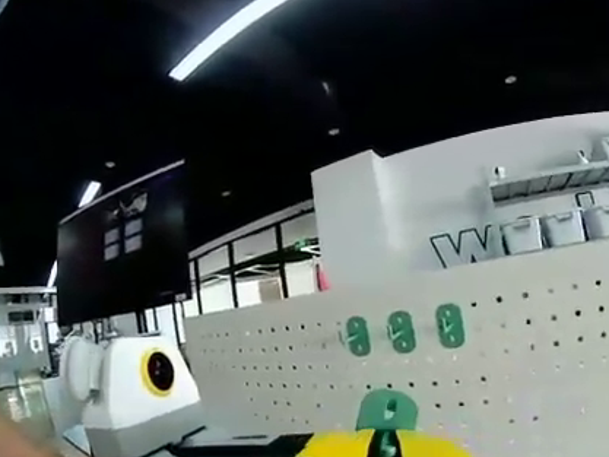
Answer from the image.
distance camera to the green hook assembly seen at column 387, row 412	0.10 m
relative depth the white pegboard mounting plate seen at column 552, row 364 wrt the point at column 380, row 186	-2.68 m
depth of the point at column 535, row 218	1.69 m
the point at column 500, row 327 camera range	0.24 m
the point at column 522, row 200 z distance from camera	2.22 m
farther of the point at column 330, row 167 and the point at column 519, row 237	The point at column 330, row 167
